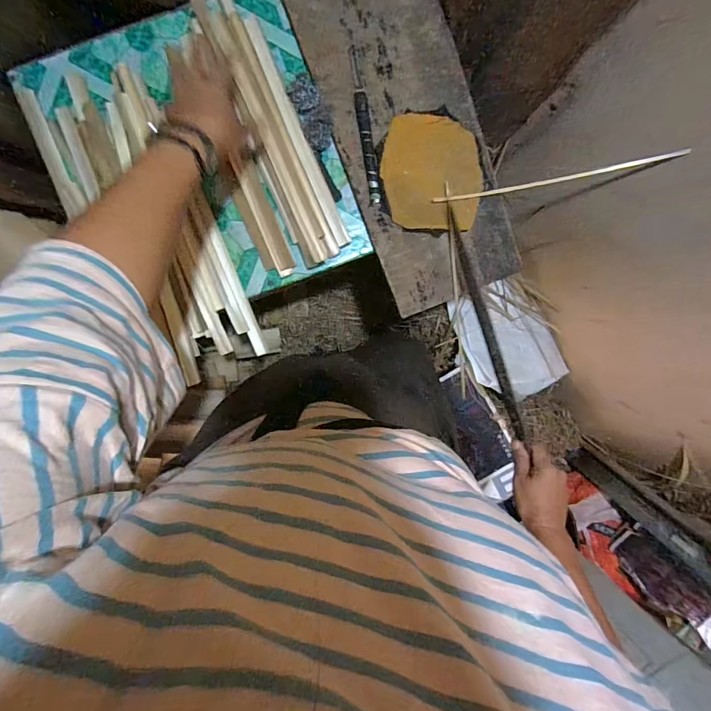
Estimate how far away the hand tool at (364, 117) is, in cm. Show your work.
Opposite edges: (350, 45), (378, 207)
True size across the view ≈ 23.6 cm
Apparent size = sqrt((378 - 350)^2 + (207 - 45)^2) = 164 px
Focal length ≈ 390 px
Distance from the camera = focal length * true size / apparent size = 390 * 23.6 / 164 = 56.1 cm
